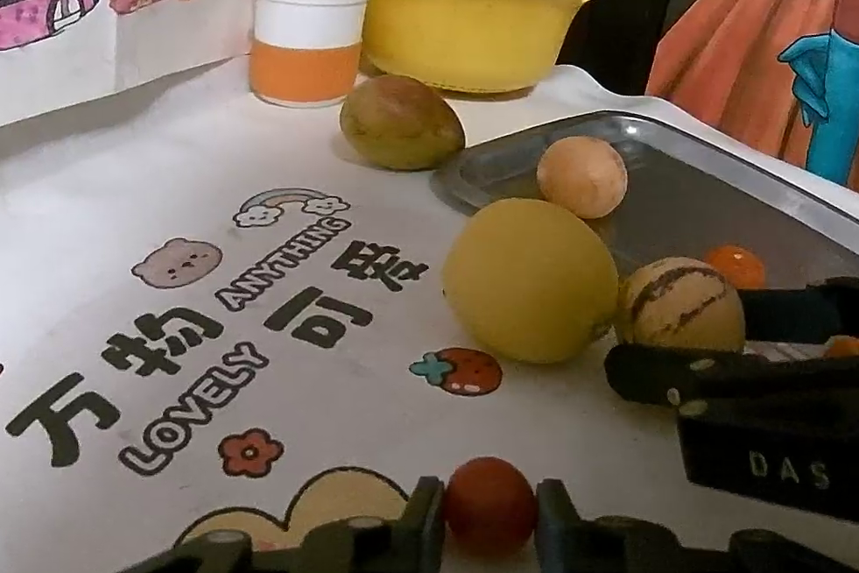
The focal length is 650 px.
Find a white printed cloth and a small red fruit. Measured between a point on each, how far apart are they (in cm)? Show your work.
White printed cloth: pixel (73, 274), depth ≈ 22.8 cm
Small red fruit: pixel (489, 515), depth ≈ 14.8 cm
Gap in the image plane ≈ 18.5 cm
Depth gap = 22.8 - 14.8 = 8.0 cm
Total distance = sqrt(gap in the image plane^2 + depth gap^2) = sqrt(18.5^2 + 8.0^2) = 20.2 cm
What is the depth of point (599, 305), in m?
0.216
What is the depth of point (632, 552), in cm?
9.5
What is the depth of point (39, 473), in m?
0.152
